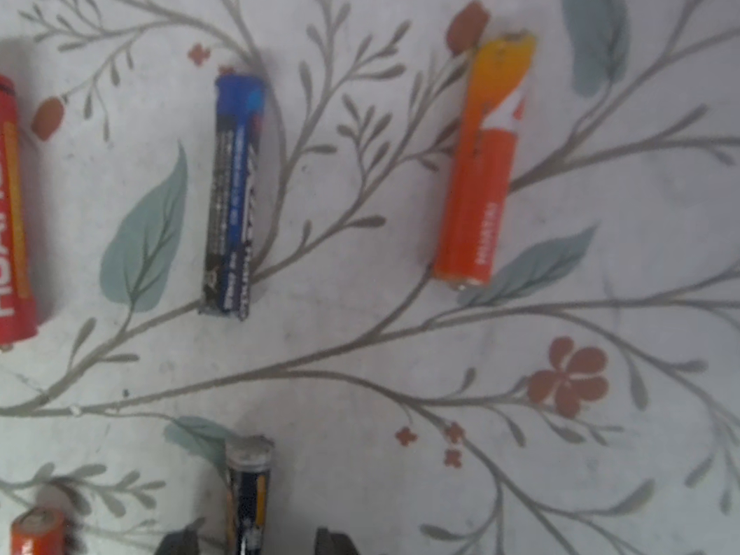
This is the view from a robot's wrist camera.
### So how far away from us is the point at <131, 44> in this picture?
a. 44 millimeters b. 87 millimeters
b

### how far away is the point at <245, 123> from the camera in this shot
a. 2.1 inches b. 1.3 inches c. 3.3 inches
c

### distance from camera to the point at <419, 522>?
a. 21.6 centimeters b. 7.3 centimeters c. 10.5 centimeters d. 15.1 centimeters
c

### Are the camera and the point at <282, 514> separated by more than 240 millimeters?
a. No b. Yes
a

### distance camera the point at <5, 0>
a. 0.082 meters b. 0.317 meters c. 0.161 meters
a

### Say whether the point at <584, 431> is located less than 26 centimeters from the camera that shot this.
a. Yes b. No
a

